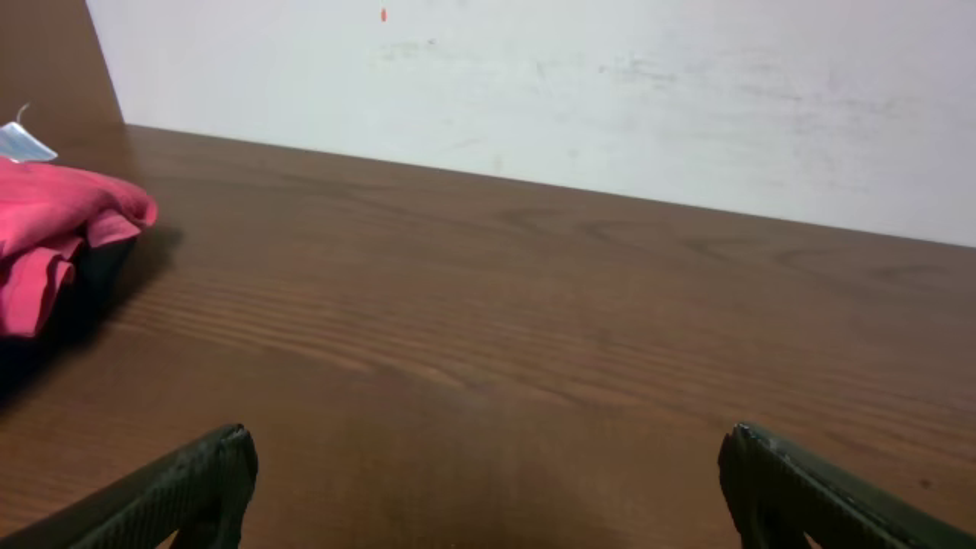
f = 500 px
I need the offset from my fingertips to the small tag located at [22, 147] along my own left/right, up/down and forward/back axes. Give it in cm. No need to be exact. Don't use digits.
Answer: left: thirty-three centimetres, up: zero centimetres, forward: twenty-eight centimetres
